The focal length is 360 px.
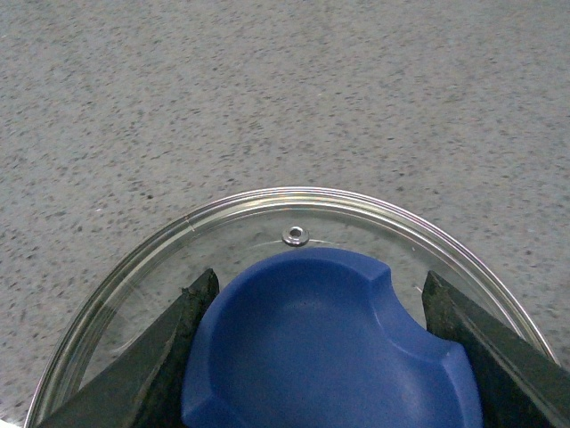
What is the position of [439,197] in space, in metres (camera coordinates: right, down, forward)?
(0.077, -0.011, 0.176)

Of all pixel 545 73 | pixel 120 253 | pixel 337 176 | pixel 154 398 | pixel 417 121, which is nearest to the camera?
pixel 154 398

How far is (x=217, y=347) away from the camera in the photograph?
0.248ft

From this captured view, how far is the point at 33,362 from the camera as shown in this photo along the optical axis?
13.0 centimetres

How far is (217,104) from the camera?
0.20m

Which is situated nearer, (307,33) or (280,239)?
(280,239)

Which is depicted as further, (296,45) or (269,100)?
(296,45)

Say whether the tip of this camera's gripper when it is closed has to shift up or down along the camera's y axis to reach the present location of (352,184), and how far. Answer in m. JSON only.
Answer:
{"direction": "up", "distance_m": 0.036}

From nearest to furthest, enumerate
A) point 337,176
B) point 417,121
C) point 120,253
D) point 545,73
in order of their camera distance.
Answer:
point 120,253 → point 337,176 → point 417,121 → point 545,73

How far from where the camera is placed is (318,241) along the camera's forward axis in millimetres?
157

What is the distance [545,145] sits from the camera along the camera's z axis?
0.20m

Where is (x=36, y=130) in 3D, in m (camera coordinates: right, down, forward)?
(-0.134, -0.048, 0.190)

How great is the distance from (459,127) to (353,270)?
0.16 m

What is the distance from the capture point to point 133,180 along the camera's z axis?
0.17 meters

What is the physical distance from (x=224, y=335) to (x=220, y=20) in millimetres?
241

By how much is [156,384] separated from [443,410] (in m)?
0.05

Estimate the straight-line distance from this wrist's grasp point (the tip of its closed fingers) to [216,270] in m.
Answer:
0.06

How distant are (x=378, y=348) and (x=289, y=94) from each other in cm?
17.0

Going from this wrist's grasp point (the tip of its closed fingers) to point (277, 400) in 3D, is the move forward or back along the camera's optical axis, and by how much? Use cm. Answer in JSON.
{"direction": "back", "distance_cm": 2.6}

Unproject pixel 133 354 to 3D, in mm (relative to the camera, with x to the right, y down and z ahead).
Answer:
(-29, 25, 67)

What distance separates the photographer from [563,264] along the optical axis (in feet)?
0.52

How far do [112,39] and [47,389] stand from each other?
0.706 feet

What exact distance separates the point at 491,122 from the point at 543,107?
1.60 inches

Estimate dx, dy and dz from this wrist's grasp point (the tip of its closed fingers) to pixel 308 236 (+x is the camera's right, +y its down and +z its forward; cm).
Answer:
(0.0, -1.1, 5.5)

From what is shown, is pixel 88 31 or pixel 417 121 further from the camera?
pixel 88 31

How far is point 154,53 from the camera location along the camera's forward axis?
228 mm

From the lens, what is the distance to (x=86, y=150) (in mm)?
184
